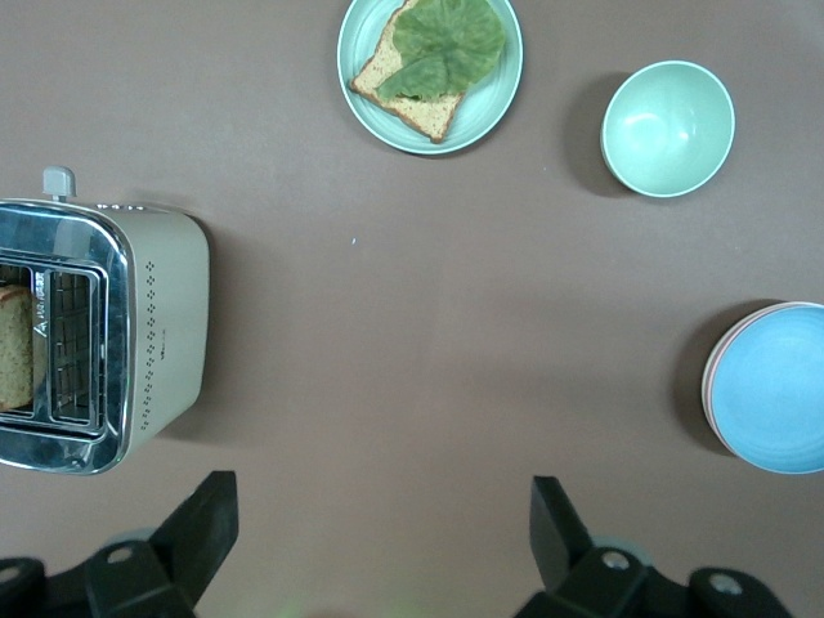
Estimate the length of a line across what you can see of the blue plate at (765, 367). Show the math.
Physical size ≈ 19.2 cm
Edge pixels: (763, 310), (763, 468)
Size in the image = 468 - 310 = 158 px
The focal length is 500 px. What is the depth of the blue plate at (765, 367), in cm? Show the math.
Depth = focal length * physical size / size in the image = 500 * 19.2 / 158 = 60.8 cm
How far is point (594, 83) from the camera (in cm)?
55.2
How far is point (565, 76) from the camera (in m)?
0.551
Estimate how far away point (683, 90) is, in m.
0.530
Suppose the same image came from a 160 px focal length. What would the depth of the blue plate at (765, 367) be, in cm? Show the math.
Depth = focal length * physical size / size in the image = 160 * 19.2 / 158 = 19.4 cm
